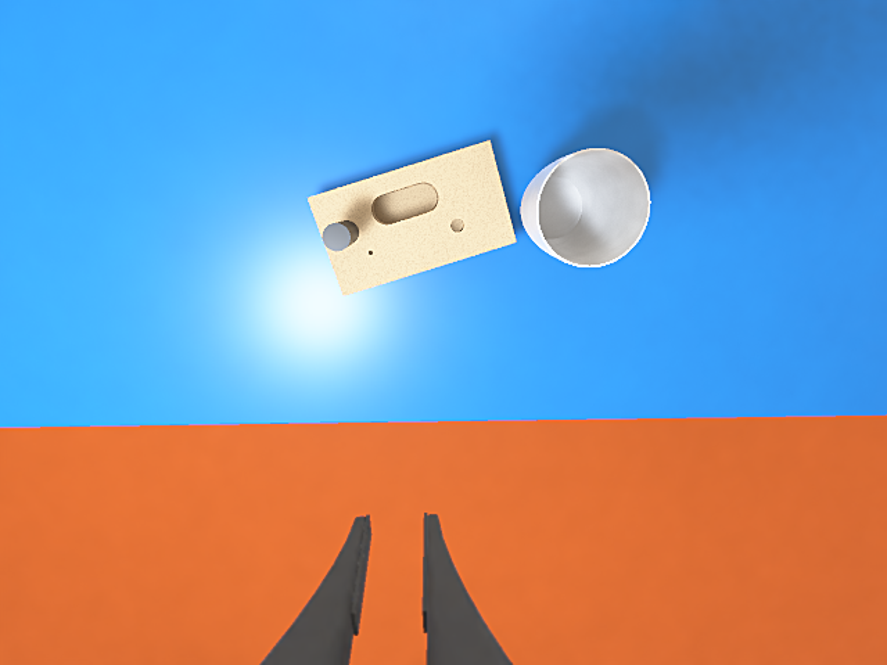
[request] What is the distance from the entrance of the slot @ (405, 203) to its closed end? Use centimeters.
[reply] around 3.1 cm
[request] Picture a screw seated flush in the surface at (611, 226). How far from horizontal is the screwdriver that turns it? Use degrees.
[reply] around 6 deg
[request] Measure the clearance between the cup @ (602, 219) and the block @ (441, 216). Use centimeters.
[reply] around 0.9 cm
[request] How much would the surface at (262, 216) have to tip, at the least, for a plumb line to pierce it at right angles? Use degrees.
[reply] around 0 deg
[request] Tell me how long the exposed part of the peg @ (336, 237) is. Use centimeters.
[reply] around 6.6 cm
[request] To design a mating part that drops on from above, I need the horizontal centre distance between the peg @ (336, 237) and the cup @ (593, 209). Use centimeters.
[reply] around 19.4 cm
